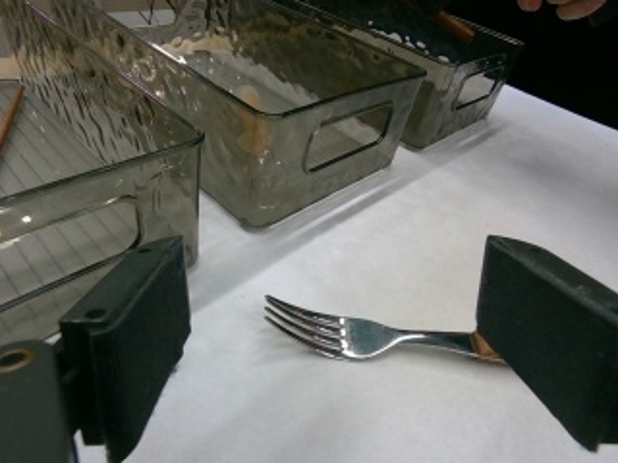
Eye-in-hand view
What's the depth to the spot at pixel (x=435, y=261)?
=> 26.0 centimetres
The spot at pixel (x=118, y=377) or the spot at pixel (x=439, y=217): which one is farther away from the camera?
=> the spot at pixel (x=439, y=217)
distance camera the spot at pixel (x=394, y=166)
=> 33.9 centimetres
Depth of the spot at pixel (x=555, y=340) from the viewer?
=> 7.9 centimetres
